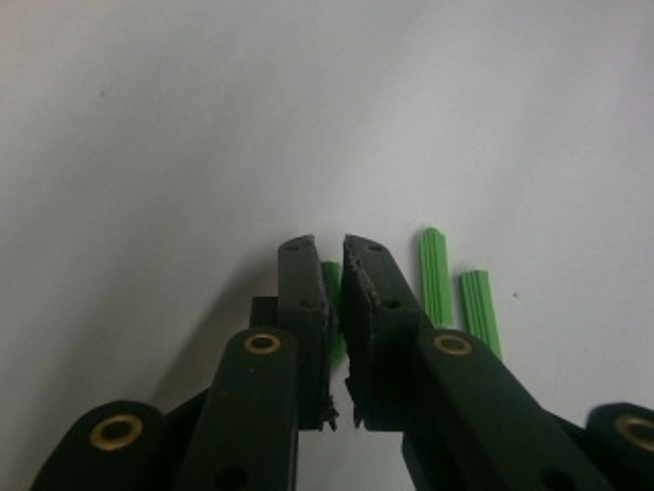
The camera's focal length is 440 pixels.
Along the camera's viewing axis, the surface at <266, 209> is 117 mm out.
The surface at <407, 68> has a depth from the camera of 134 mm.
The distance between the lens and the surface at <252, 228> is 116 mm.
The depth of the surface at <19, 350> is 101 mm.
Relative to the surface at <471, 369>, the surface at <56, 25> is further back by 56 mm.
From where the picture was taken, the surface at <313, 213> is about 119 mm away.
